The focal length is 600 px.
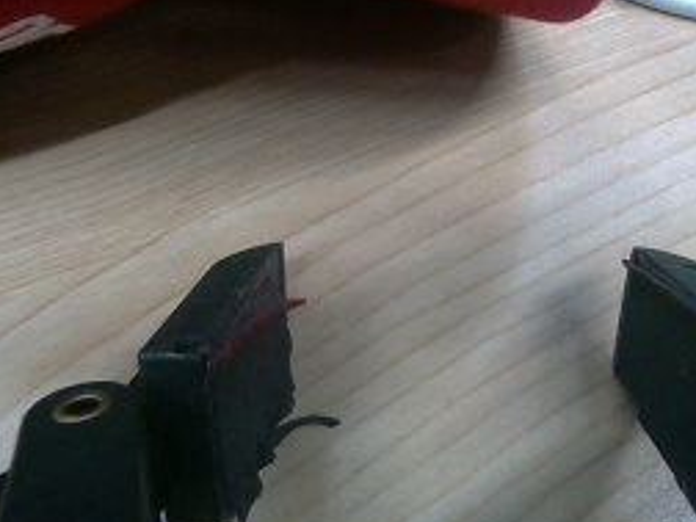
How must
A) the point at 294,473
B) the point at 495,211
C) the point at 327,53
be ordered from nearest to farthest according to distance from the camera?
1. the point at 294,473
2. the point at 495,211
3. the point at 327,53

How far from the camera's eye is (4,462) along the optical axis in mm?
103

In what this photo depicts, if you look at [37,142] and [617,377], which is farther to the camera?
[37,142]

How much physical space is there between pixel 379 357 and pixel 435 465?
0.021m

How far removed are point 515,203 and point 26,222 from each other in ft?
0.327

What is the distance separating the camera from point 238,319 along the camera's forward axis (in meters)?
0.076

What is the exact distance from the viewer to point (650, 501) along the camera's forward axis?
92 millimetres

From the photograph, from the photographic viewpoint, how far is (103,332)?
113mm

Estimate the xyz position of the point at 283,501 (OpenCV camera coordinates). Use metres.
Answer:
(-0.010, 0.039, 0.096)

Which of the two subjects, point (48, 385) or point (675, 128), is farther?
point (675, 128)

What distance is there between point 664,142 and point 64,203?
0.129 m

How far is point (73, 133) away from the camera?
0.456ft

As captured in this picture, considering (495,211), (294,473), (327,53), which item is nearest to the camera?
(294,473)

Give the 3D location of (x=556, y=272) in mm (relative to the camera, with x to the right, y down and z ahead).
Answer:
(41, 2, 114)

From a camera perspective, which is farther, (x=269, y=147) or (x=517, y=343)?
(x=269, y=147)

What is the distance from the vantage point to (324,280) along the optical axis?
0.381 feet

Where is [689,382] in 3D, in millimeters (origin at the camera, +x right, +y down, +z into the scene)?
(43, 15, 71)

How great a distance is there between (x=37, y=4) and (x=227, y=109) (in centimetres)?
4.1

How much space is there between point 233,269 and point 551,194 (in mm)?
70

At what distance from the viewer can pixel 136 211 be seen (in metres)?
0.127

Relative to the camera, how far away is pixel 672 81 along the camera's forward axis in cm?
13.7

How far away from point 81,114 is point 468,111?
8.8 cm

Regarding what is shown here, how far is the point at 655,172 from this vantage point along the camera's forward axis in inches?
4.89
